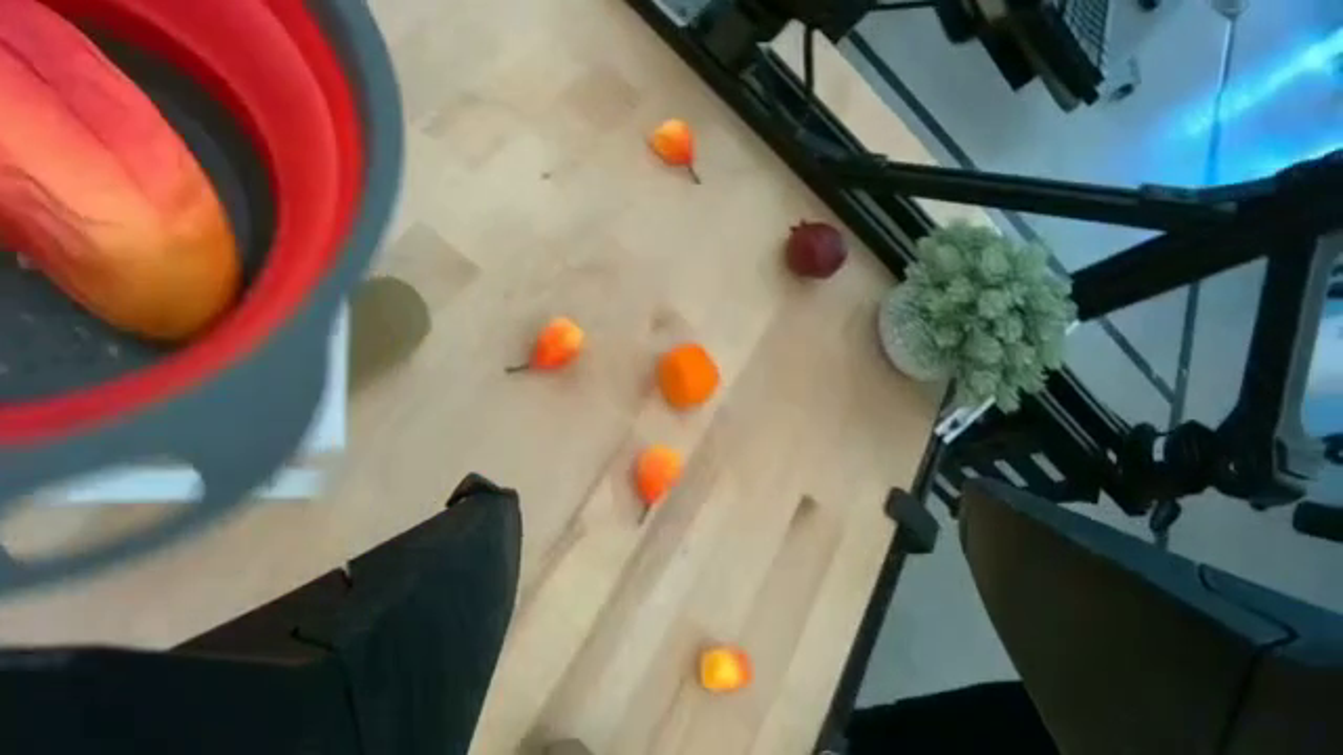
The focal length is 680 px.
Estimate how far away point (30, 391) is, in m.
0.196
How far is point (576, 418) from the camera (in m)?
0.439
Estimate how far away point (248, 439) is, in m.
0.158
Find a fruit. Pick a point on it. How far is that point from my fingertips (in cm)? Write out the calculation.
Where the fingertips would meet: pixel (739, 502), depth ≈ 11.0 cm
Fruit: pixel (114, 221), depth ≈ 18.1 cm
Ahead = object depth − fingertip depth = 18.1 − 11.0 = 7.1 cm
Right of the fingertips ≈ -16.2 cm
Down from the fingertips ≈ -6.3 cm
Straight-line distance = √(ahead² + right² + down²) = √(7.1² + (-16.2)² + (-6.3)²) = 18.8 cm
